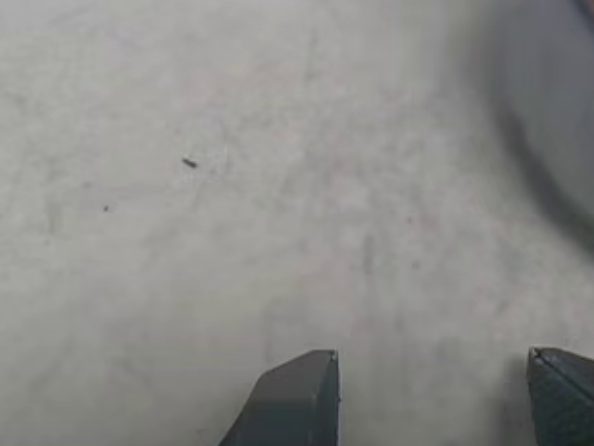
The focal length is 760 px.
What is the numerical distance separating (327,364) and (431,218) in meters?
0.03

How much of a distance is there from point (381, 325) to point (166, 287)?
2.9 cm

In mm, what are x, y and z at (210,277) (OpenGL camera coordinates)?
(-11, -8, -102)

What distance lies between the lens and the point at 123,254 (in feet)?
0.35

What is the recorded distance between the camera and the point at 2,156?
0.12 meters

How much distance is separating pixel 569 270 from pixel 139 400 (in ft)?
0.19

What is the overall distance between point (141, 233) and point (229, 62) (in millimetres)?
39

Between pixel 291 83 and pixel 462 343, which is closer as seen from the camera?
pixel 462 343

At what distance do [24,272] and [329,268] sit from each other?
42 millimetres

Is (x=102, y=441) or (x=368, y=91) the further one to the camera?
(x=368, y=91)

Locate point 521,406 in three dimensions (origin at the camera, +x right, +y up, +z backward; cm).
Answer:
(2.6, -2.1, -8.3)

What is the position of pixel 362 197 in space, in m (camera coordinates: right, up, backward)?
(0.010, 0.004, -0.111)

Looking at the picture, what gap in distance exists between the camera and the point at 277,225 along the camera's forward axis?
10.8 centimetres

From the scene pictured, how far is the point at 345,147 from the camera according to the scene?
118 mm

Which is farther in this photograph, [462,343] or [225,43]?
[225,43]

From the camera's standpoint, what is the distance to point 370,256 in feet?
0.34

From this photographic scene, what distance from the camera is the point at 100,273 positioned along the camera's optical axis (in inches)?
4.09

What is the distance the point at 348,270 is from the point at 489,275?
19 millimetres

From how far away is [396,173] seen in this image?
11.4 centimetres

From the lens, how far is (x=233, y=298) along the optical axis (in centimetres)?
9.9

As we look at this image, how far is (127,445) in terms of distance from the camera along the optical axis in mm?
83
